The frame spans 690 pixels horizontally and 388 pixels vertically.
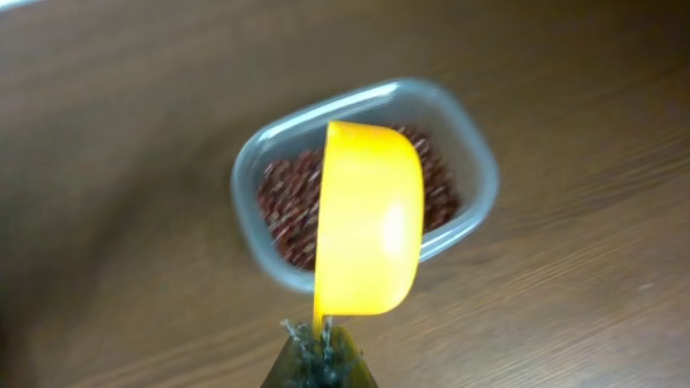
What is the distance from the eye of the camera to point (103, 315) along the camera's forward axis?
0.963 feet

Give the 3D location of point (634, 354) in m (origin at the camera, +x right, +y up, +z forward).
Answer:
(0.205, -0.113, 0.298)

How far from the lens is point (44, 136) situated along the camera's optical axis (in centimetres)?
35.1

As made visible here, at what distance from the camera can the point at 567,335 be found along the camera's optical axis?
0.987 ft

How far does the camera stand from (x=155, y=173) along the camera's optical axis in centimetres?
34.1

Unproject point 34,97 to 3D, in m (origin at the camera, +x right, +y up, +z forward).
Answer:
(-0.290, 0.091, 0.367)

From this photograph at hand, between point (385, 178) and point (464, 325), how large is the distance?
24.0cm

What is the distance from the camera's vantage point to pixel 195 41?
1.310 feet

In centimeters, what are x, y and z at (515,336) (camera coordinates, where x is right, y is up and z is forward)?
(12.2, -10.2, 29.9)

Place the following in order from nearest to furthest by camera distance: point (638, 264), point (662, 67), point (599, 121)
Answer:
point (638, 264) < point (599, 121) < point (662, 67)

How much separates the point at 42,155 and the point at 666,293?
51.6cm

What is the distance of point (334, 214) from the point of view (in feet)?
0.312

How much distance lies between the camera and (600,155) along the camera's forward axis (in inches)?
14.21

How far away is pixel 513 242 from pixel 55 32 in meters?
0.476

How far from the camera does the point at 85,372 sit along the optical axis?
278 mm

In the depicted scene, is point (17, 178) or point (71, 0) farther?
point (71, 0)

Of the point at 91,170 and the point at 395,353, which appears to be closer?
the point at 395,353

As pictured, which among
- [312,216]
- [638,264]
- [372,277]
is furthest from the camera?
[638,264]

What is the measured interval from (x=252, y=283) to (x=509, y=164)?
0.233 m

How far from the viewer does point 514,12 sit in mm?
426

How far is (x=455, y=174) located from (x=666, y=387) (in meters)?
0.204

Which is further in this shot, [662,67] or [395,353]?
[662,67]

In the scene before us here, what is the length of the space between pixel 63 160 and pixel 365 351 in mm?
298
